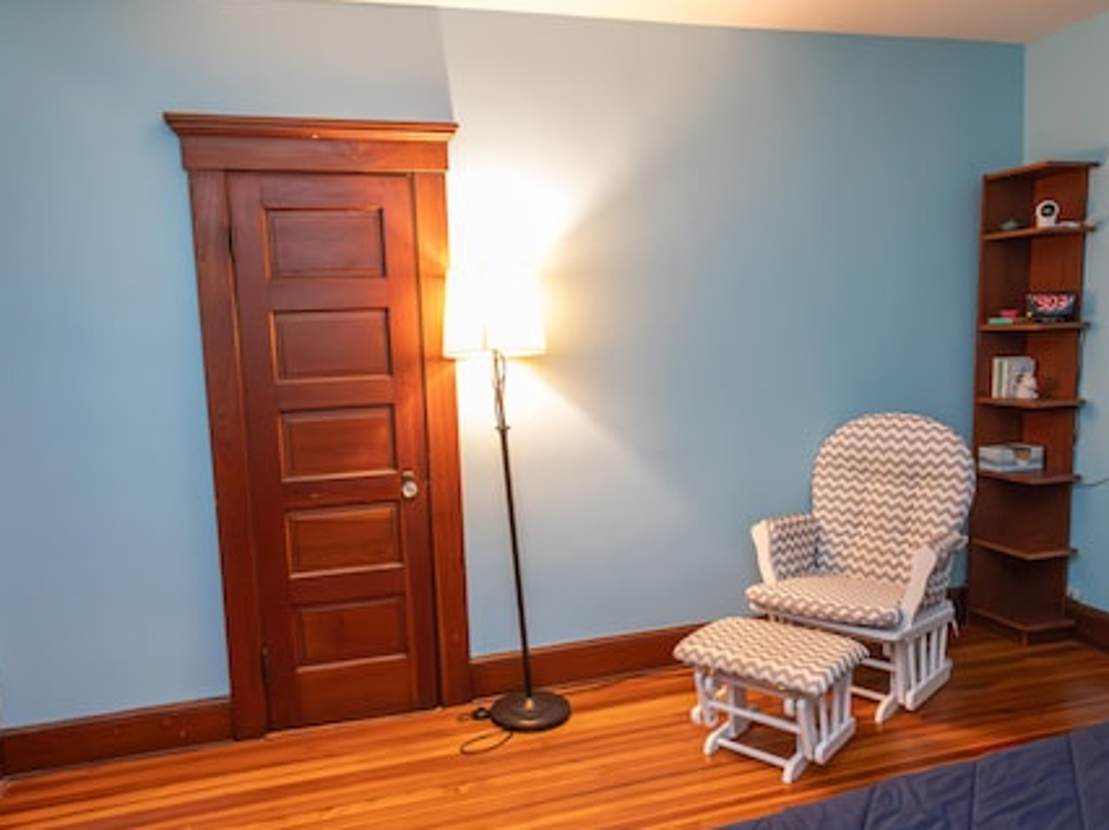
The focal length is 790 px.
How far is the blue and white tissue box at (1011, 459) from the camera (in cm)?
355.1
